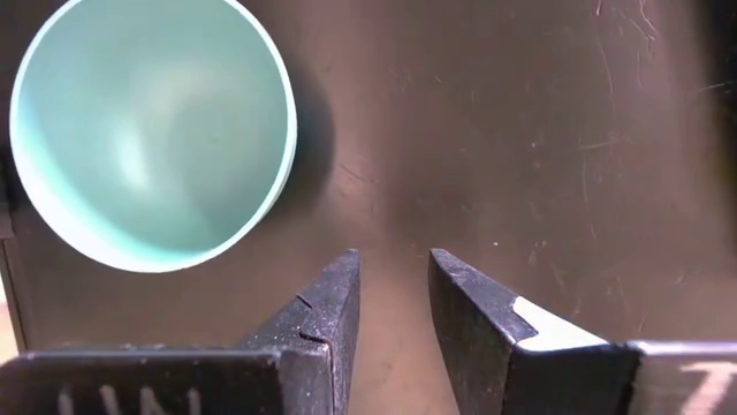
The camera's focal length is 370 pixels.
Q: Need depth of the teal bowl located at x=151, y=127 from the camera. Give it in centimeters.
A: Looks like 25.1 centimetres.
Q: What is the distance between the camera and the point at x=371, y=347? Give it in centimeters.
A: 25.8 centimetres.
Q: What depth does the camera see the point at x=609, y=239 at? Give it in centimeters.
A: Depth: 24.3 centimetres.
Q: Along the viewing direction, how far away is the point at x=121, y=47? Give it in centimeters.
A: That's 21.8 centimetres.
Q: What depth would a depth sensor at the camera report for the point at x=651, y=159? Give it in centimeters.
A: Approximately 23.9 centimetres.
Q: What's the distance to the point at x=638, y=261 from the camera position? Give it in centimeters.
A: 24.2 centimetres from the camera.
